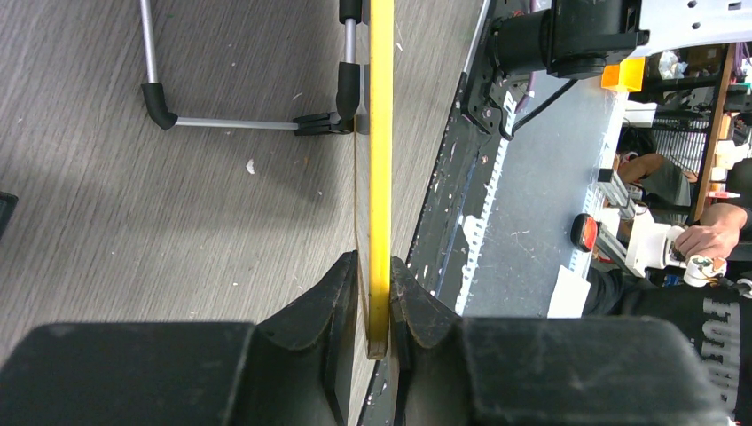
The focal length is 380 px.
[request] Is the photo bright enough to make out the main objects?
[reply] Yes, the scene is lit well enough to see the main objects clearly.
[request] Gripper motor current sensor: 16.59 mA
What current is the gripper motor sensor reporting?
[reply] The gripper motor current sensor reports 16.59 mA.
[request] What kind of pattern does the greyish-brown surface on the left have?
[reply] Fine streaks like wood grain
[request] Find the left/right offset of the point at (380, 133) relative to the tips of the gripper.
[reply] Right: 0.4 centimetres.
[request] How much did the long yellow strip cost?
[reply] Can't tell from the photo
